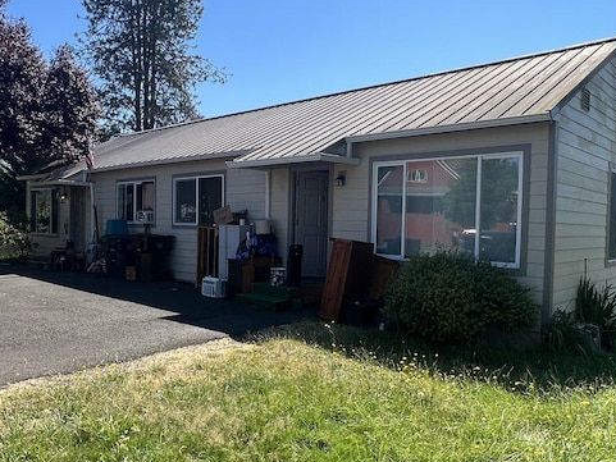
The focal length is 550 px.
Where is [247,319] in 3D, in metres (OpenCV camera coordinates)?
(-0.92, 1.36, 8.42)

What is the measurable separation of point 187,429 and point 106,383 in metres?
1.47

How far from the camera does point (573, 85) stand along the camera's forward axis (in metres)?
7.47

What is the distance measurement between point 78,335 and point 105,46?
25.8 m

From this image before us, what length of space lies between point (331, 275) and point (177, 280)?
549cm

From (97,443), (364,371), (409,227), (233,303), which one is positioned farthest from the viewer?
(233,303)

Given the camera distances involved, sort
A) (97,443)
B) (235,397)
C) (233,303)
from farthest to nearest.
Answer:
(233,303)
(235,397)
(97,443)

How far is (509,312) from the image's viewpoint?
264 inches

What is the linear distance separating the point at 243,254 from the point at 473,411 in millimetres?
6224

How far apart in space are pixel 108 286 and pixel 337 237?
5.65 metres

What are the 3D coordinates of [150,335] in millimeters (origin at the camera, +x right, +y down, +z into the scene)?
(-2057, 1379, 7191)

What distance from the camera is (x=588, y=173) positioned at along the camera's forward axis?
813 centimetres

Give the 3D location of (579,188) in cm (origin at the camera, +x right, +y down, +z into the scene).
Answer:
(380, -58, 778)

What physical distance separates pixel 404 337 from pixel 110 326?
13.2ft

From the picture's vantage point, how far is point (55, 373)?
18.0 feet

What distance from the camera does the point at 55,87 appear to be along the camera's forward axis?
17.8 m

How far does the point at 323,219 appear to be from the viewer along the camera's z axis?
452 inches

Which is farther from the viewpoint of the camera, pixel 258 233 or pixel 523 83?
pixel 258 233

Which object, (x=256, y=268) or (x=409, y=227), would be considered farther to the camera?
(x=256, y=268)

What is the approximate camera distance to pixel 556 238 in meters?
7.08

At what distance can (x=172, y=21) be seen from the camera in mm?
29053

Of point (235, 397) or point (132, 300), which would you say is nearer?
point (235, 397)

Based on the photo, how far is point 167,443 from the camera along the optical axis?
375cm
